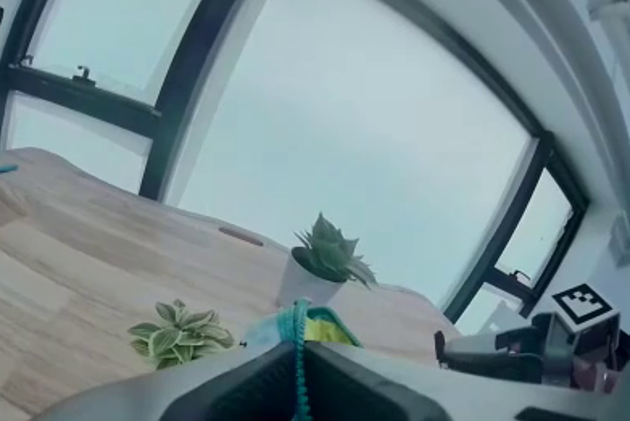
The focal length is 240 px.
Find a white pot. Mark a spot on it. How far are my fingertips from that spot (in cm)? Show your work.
Where the fingertips would meet: pixel (310, 338), depth ≈ 11.0 cm
White pot: pixel (300, 281), depth ≈ 37.1 cm
Forward = object depth − fingertip depth = 37.1 − 11.0 = 26.1 cm
Right of the fingertips ≈ 0.3 cm
Down from the fingertips ≈ 3.2 cm
Straight-line distance = √(forward² + right² + down²) = √(26.1² + 0.3² + 3.2²) = 26.3 cm
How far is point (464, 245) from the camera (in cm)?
116.2
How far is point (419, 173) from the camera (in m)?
1.00
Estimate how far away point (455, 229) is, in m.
1.12
